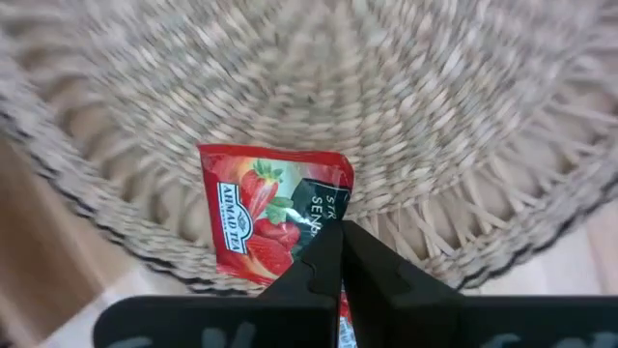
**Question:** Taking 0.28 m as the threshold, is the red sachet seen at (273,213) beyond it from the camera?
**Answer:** No.

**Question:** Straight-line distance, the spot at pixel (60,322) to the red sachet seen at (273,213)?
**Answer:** 0.146 m.

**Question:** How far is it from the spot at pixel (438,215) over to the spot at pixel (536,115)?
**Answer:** 0.065 m.

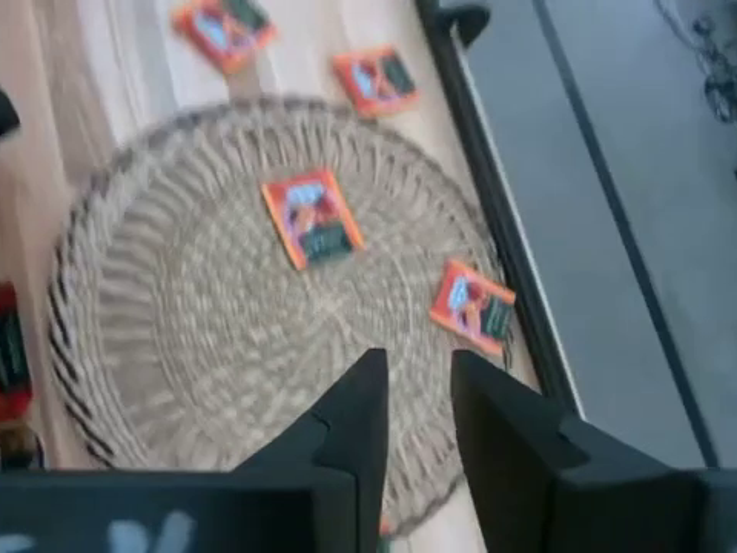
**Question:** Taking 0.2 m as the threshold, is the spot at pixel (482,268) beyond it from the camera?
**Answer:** Yes.

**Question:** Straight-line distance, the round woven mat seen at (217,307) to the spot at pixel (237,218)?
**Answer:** 0.073 m.

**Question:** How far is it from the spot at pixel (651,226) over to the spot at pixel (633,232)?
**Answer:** 0.133 m.

